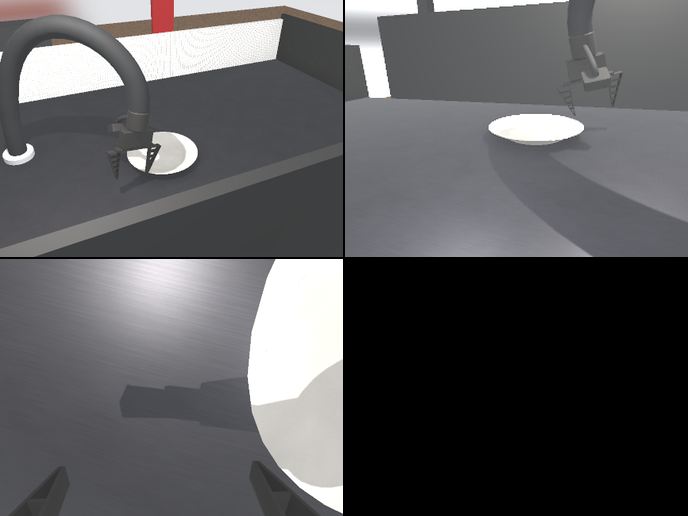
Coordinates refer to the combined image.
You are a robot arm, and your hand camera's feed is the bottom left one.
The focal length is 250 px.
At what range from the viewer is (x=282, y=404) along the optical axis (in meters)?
0.116

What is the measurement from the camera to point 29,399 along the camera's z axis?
0.565 ft

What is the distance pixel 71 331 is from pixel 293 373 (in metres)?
0.116

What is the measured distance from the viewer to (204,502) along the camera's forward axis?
197 millimetres

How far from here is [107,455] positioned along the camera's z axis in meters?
0.189

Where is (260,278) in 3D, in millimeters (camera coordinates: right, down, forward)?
(38, -46, 108)

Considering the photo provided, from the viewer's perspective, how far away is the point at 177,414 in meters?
0.155

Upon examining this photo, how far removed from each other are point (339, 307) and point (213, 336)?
5.1 cm

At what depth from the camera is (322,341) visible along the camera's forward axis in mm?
107

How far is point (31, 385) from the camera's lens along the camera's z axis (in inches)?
6.47

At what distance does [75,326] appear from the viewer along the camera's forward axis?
5.32 inches

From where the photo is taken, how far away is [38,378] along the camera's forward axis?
0.526 feet

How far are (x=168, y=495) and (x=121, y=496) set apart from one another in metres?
0.046

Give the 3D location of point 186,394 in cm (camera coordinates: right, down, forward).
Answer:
(0.9, 0.4, 14.6)

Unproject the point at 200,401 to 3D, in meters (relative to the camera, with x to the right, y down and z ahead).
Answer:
(0.017, 0.009, 0.147)

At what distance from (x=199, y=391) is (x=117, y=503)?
147mm
